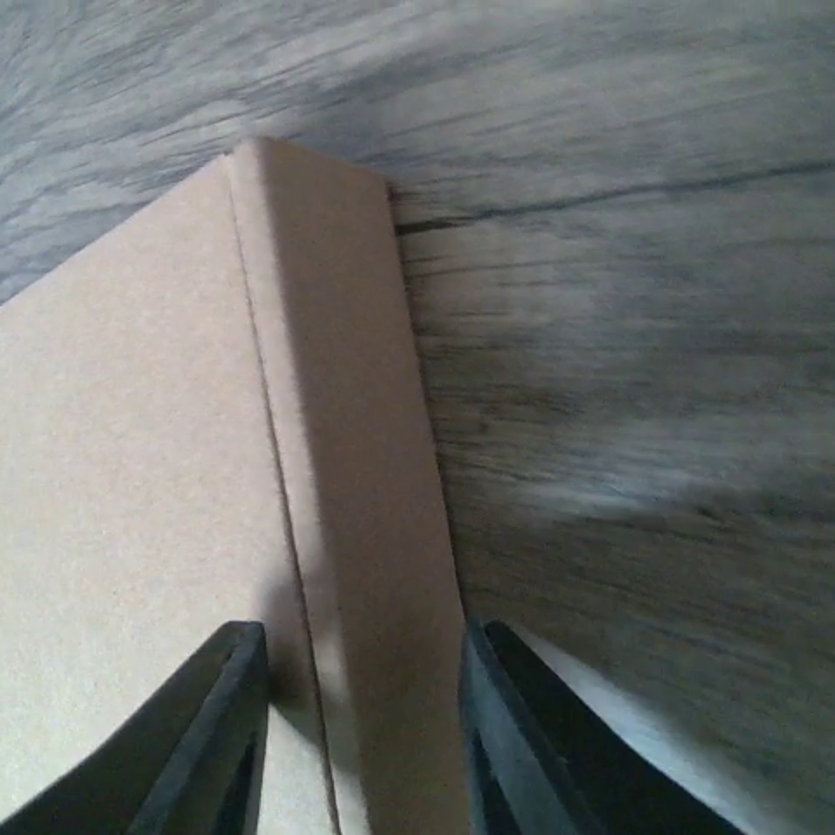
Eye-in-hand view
Input: Is the box near (173, 444) inside 0.099 m of the manipulator's finger tips?
(A) No (B) Yes
Output: (B) Yes
